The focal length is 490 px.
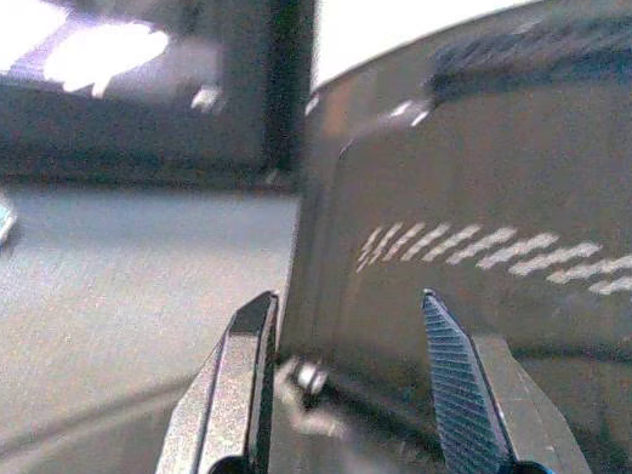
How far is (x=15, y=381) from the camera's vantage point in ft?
1.565

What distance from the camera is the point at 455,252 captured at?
1.075 feet

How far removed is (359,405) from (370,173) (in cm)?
17.8

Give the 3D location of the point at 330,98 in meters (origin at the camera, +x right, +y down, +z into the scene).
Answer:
(0.013, -0.128, 0.456)

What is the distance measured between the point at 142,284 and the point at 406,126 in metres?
0.332

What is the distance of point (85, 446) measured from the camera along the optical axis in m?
0.326

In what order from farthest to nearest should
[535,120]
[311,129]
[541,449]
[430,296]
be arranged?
1. [311,129]
2. [535,120]
3. [430,296]
4. [541,449]

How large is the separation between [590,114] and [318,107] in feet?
0.844

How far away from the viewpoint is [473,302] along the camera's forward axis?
0.314 metres

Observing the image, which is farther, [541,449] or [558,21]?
[558,21]

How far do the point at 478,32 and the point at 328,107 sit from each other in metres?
0.152

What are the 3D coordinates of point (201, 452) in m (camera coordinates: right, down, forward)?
(-0.016, 0.030, 0.067)

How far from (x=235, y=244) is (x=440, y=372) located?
1.643 feet

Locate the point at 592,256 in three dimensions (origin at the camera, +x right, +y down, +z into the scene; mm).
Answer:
(147, 10, 266)

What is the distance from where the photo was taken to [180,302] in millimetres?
549

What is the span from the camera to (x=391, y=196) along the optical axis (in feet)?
1.224

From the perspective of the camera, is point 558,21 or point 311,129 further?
point 311,129

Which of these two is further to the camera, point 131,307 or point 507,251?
point 131,307

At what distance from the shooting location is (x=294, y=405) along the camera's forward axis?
0.382 metres

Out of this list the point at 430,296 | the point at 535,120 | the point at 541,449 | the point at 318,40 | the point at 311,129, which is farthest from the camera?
the point at 318,40

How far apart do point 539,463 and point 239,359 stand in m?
0.047

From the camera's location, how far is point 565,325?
27.5 centimetres

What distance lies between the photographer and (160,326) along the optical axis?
1.770ft
